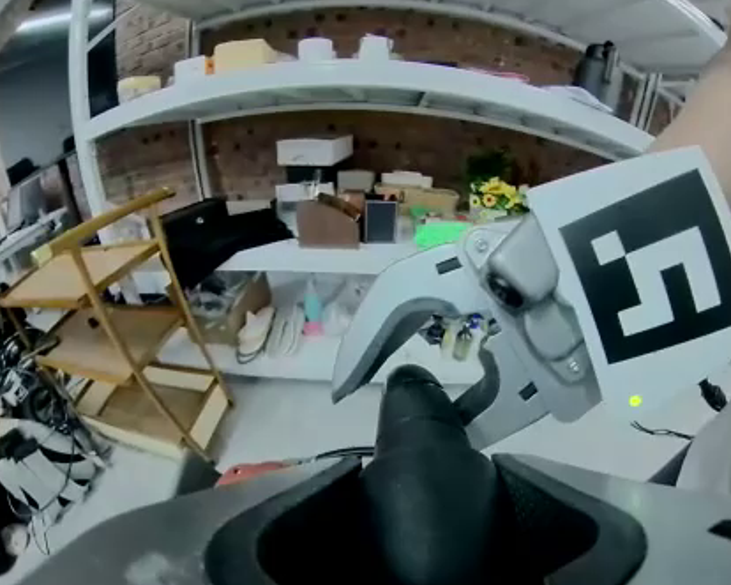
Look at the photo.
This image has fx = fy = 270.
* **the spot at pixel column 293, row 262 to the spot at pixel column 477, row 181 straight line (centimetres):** 67
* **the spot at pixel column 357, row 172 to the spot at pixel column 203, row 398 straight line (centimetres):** 91
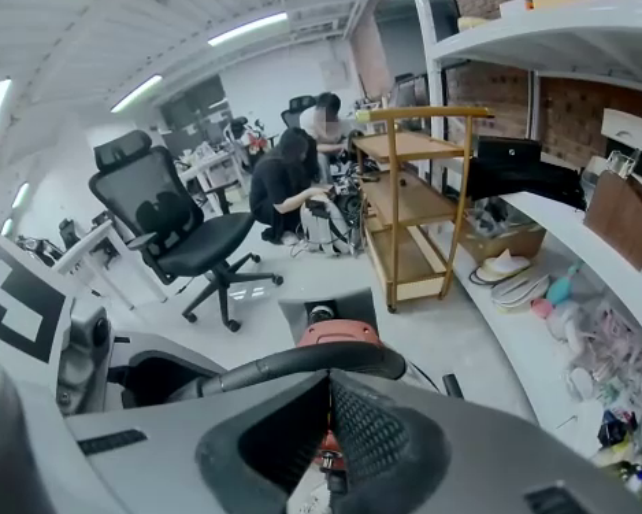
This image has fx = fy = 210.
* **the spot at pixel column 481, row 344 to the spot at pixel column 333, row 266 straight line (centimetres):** 88
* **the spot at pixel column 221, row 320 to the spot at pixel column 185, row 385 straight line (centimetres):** 113
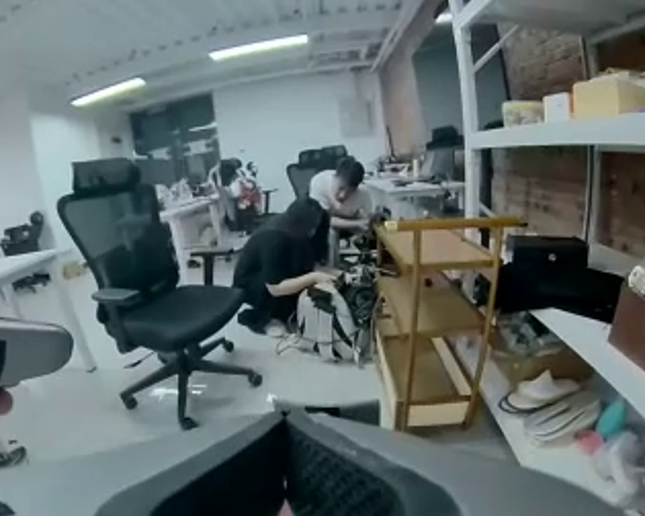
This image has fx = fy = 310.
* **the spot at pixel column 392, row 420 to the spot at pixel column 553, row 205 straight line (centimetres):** 130
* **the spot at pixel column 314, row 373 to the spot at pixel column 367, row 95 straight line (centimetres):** 449
